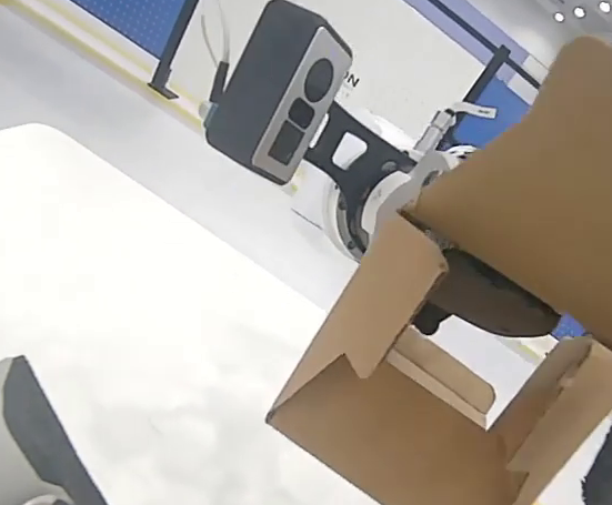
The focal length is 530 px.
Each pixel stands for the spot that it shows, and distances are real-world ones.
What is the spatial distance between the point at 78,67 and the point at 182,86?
57.8 centimetres

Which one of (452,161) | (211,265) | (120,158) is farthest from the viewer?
(120,158)

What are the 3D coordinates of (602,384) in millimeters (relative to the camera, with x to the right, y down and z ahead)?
(76, 33, 127)

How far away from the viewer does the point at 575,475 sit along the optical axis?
84.74 inches

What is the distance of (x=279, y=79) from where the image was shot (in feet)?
0.77

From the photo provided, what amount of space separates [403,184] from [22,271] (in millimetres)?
328

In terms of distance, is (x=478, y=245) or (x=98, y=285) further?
(x=98, y=285)

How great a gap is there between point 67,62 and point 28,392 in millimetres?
3017

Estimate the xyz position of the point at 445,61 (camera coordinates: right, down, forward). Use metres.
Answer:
(0.708, -0.950, 2.866)

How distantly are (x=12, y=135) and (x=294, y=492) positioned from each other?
1.572 feet

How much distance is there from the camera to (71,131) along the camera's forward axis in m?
2.19

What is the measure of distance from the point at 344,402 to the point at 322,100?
0.15 meters

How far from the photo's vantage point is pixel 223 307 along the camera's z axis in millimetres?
576

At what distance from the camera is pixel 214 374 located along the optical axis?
0.48 metres

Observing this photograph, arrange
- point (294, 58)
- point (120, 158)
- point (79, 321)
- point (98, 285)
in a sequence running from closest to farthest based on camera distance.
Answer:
point (294, 58) < point (79, 321) < point (98, 285) < point (120, 158)

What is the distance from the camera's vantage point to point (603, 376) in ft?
0.42

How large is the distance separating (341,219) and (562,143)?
229 mm

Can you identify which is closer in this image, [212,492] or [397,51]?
[212,492]

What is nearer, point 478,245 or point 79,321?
point 478,245

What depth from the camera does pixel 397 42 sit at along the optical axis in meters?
2.88

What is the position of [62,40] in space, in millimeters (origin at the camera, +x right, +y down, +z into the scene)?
(-1222, -1053, 3003)

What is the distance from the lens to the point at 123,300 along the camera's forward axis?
1.616 feet

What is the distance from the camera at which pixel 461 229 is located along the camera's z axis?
5.53 inches
